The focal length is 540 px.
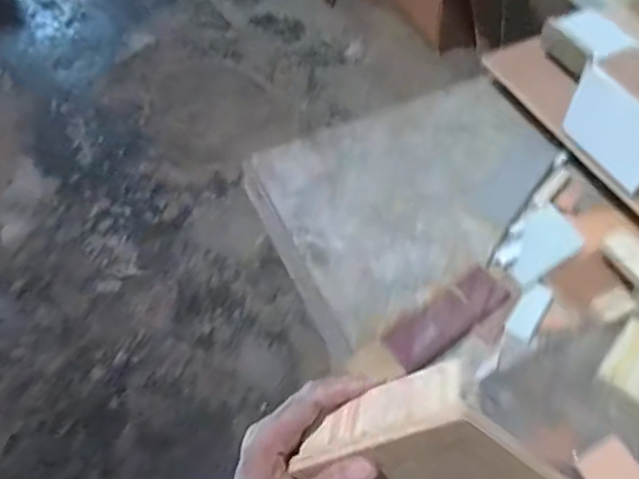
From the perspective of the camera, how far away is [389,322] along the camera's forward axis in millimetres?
620

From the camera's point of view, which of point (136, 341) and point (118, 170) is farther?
point (118, 170)

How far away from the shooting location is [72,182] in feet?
6.674

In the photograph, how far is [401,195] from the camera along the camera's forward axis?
743 mm

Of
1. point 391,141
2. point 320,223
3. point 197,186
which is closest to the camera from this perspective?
point 320,223

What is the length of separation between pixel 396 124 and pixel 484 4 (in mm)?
1487

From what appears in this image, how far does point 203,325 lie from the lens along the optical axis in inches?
64.57

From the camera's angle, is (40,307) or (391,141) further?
(40,307)

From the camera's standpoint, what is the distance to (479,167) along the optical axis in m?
0.763

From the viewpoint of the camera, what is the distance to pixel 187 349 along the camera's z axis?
161.3 cm

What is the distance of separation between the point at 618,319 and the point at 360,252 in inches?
12.16

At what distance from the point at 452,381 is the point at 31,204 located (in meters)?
2.008

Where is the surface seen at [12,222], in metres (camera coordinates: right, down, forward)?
(-0.981, -0.063, 1.961)

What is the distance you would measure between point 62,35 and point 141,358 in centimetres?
171.6

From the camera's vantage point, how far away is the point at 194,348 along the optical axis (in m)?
1.611

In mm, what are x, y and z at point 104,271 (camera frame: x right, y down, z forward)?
(-648, 92, 1817)

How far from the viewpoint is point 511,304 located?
2.012ft

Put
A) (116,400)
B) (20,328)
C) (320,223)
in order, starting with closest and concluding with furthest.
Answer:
(320,223) < (116,400) < (20,328)

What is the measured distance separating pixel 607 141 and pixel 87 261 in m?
1.621

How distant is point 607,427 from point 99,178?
1.885 metres

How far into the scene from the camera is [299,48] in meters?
2.455

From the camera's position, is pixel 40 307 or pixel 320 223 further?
pixel 40 307

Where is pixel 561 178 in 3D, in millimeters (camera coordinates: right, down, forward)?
(342, -85, 719)
